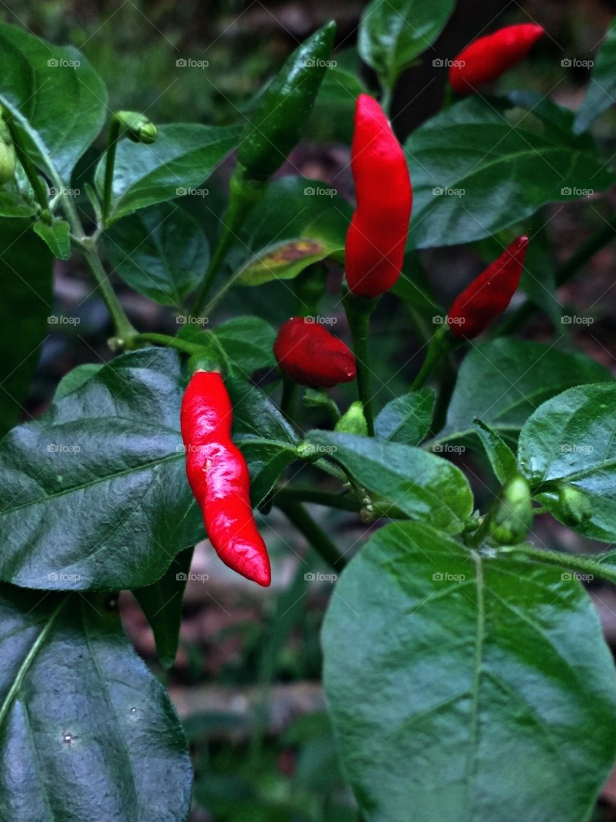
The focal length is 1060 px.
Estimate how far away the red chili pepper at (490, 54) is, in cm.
28.3
